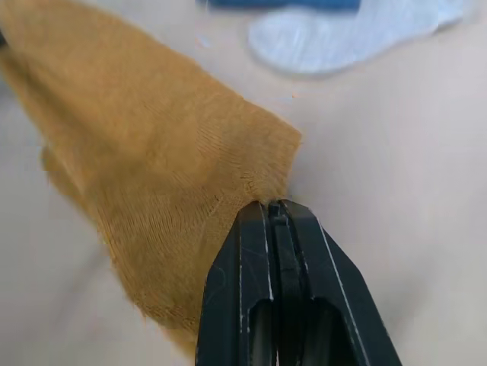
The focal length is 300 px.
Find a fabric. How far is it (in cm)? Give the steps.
Pixel: (297, 40)
Opposite edges: (251, 47), (443, 25)
Apparent size = √((443 - 251)² + (47 - 25)²) = 193 px
Actual size ≈ 14.8 cm
Distance from the camera = focal length · actual size / apparent size = 300 · 14.8 / 193 = 23.0 cm
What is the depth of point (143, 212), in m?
0.11
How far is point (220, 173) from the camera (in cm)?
10.9
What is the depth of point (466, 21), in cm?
23.3
